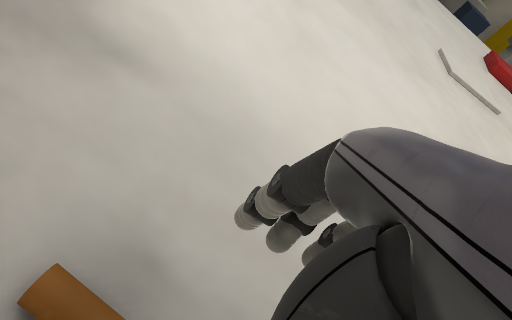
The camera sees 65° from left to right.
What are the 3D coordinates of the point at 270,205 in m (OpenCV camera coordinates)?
(0.006, 0.020, 0.173)

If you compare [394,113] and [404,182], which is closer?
[404,182]

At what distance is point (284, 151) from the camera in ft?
1.66

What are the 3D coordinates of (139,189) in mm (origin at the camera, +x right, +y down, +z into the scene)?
(-100, 25, 344)

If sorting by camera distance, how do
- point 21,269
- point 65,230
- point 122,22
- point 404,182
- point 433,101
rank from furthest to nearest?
1. point 433,101
2. point 122,22
3. point 65,230
4. point 21,269
5. point 404,182

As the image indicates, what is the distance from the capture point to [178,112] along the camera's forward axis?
432 mm

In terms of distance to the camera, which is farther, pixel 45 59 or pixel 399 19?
pixel 399 19

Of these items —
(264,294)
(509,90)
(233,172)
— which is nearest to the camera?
(264,294)

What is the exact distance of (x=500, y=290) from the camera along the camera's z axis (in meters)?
0.05

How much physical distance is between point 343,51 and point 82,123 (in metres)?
0.65

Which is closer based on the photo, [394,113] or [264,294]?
[264,294]

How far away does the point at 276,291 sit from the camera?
0.36 m

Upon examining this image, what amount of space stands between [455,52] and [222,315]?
1.73m

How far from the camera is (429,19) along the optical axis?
1.81 metres

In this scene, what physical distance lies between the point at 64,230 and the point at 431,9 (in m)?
2.19

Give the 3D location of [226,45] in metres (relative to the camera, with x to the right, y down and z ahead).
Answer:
(-0.043, -0.166, 0.581)

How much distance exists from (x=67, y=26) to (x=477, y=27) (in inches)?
114.23

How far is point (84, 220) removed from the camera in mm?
298

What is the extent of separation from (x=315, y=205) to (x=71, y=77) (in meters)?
0.29

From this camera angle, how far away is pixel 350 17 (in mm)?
1059

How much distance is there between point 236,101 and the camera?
510mm

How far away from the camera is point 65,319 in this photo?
0.23m

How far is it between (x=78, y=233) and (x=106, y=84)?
0.17 m
